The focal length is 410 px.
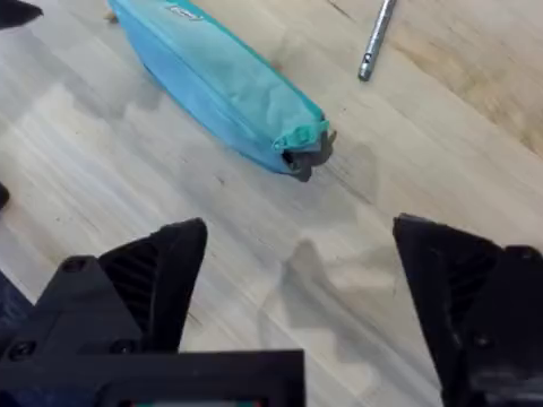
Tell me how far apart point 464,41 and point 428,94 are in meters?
0.06

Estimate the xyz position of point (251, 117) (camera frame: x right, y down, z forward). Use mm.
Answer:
(-16, -71, 338)

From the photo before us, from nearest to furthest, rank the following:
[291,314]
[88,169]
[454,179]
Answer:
[454,179], [291,314], [88,169]

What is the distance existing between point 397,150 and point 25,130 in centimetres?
41.0

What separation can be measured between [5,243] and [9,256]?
1.5 centimetres

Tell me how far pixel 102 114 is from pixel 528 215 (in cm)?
44.5

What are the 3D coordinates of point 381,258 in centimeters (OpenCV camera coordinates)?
(10.6, 5.3, 39.2)

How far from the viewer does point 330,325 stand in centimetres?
39.9

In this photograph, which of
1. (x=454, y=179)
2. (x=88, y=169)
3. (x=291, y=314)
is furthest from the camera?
(x=88, y=169)

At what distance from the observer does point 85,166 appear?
465 millimetres

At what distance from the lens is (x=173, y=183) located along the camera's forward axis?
0.44 metres

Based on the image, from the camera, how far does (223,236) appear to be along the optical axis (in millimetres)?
427

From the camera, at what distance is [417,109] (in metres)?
0.39

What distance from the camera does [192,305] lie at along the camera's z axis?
0.43 m

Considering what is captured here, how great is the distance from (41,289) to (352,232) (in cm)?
34.2

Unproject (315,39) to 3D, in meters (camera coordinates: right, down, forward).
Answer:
(0.045, -0.168, 0.417)

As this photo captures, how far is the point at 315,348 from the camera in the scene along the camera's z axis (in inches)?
15.80

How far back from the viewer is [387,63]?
0.40 m

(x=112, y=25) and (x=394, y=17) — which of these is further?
(x=112, y=25)

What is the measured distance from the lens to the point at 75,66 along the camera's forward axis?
0.47 meters

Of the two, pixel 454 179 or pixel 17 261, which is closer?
pixel 454 179

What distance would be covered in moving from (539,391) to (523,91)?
35.9 centimetres

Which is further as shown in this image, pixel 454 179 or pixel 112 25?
pixel 112 25
